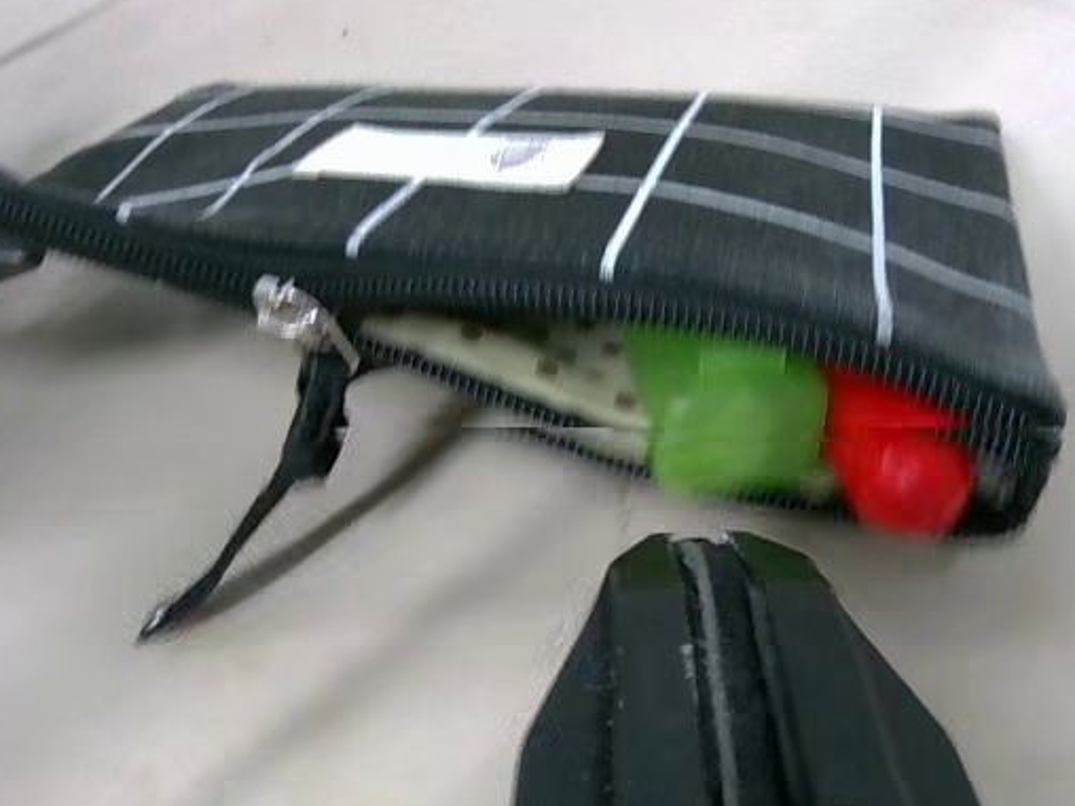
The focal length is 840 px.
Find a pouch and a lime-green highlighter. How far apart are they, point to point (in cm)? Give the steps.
Pouch: at (468, 237), depth ≈ 12.8 cm
Lime-green highlighter: at (737, 407), depth ≈ 12.0 cm
Gap in the image plane ≈ 4.8 cm
Depth gap = 12.8 - 12.0 = 0.8 cm
Straight-line distance = √(gap in the image plane² + depth gap²) = √(4.8² + 0.8²) = 4.9 cm
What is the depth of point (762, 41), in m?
0.245
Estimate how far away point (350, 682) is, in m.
0.162
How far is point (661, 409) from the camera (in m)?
0.127
